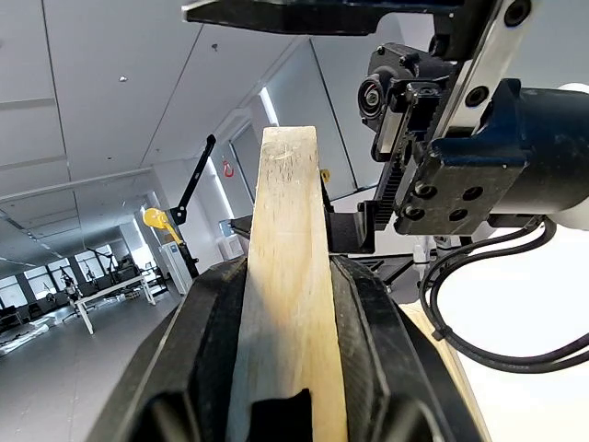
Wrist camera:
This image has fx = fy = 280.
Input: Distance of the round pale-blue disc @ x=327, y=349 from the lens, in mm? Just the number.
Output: No round pale-blue disc in view
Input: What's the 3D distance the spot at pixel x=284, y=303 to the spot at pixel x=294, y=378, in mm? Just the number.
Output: 20
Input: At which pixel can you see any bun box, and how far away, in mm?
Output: Not in frame
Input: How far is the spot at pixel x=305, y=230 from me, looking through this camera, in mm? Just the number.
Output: 99
